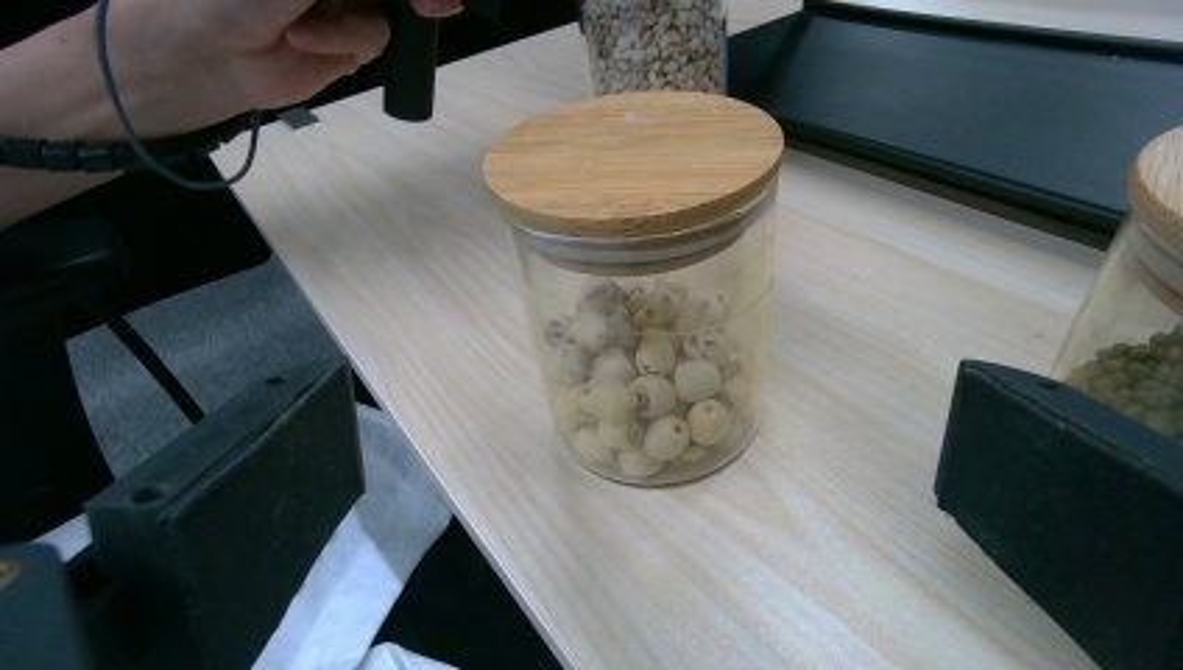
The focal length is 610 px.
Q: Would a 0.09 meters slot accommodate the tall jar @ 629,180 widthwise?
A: yes
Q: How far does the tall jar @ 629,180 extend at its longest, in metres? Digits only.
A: 0.109
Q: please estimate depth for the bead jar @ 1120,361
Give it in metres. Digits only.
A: 0.120
